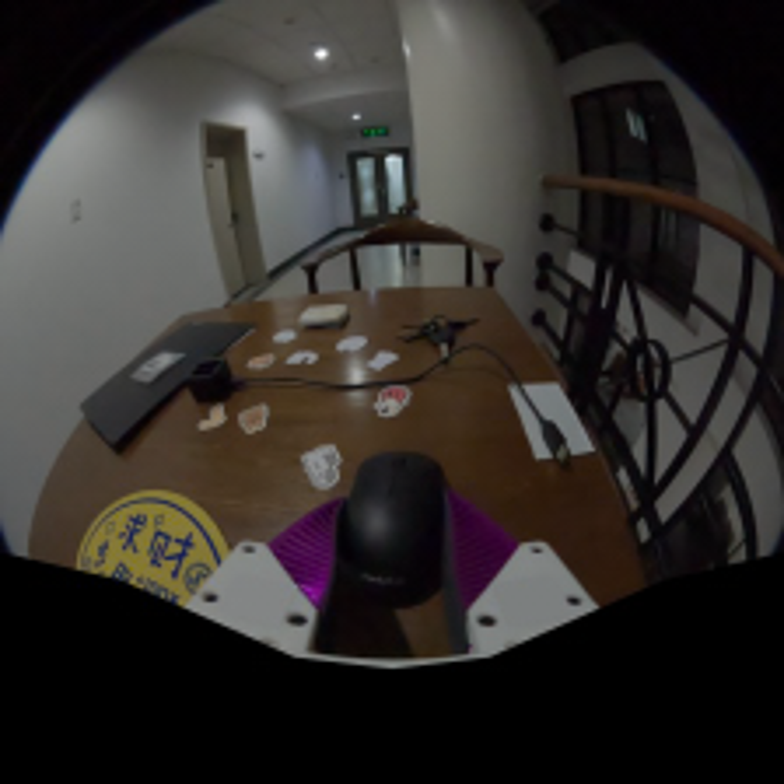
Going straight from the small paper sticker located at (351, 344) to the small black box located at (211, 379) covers 18.1 centimeters.
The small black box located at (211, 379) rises 3.2 centimeters from the table.
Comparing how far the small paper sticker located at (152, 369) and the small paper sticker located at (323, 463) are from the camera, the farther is the small paper sticker located at (152, 369).
